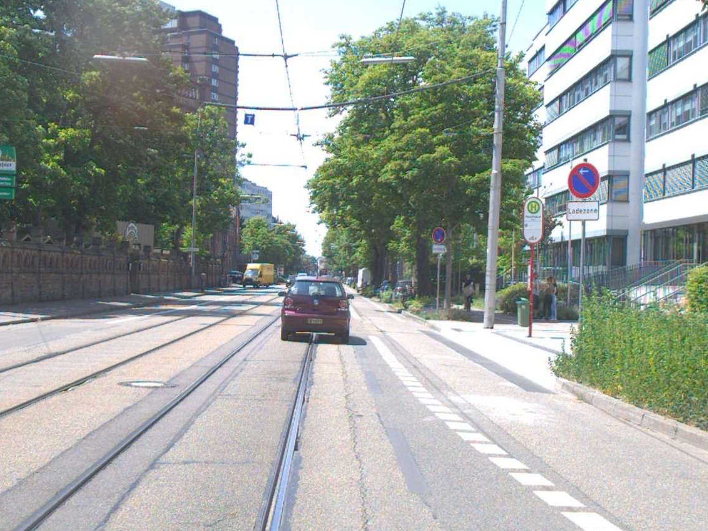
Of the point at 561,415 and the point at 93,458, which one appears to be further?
the point at 561,415

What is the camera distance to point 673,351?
13.0 m

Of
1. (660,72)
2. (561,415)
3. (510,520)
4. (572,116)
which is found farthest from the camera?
(572,116)

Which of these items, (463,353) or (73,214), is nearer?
(463,353)

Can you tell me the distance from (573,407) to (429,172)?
25909 millimetres

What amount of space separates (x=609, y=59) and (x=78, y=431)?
50.8 m

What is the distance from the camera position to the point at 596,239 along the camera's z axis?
188ft

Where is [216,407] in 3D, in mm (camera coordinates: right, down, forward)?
(-1552, 1532, 11347)

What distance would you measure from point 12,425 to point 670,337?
8351 millimetres

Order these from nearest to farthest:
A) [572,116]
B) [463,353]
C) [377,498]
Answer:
[377,498] → [463,353] → [572,116]

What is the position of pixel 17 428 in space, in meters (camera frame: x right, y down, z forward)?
(-3.18, 1.47, 9.42)

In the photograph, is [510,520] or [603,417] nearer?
[510,520]

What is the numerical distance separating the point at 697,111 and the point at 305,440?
4180 cm

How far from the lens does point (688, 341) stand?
511 inches

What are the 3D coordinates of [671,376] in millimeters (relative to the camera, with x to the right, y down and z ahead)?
(3932, 1314, 12689)

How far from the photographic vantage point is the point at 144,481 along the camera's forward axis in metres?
7.26

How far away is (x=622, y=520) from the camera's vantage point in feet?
22.0

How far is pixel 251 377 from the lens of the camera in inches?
593

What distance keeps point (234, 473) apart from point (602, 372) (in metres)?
8.05

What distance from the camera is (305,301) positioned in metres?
22.8

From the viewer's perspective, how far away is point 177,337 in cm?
2384

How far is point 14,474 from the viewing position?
7324mm

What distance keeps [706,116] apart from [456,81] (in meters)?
13.4
